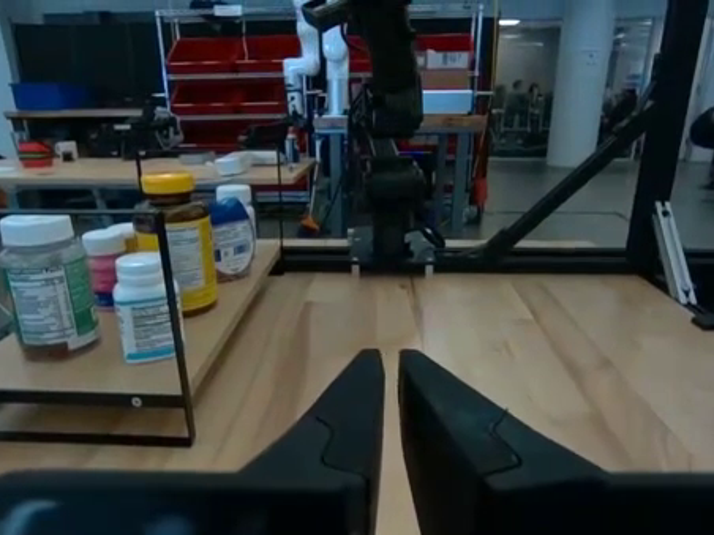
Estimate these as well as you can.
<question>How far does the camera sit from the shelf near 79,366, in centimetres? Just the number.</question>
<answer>40.9</answer>
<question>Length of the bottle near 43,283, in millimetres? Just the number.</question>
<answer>109</answer>
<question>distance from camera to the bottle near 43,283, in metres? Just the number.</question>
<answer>0.395</answer>
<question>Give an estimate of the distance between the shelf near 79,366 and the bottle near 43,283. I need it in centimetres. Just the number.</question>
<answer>7.2</answer>
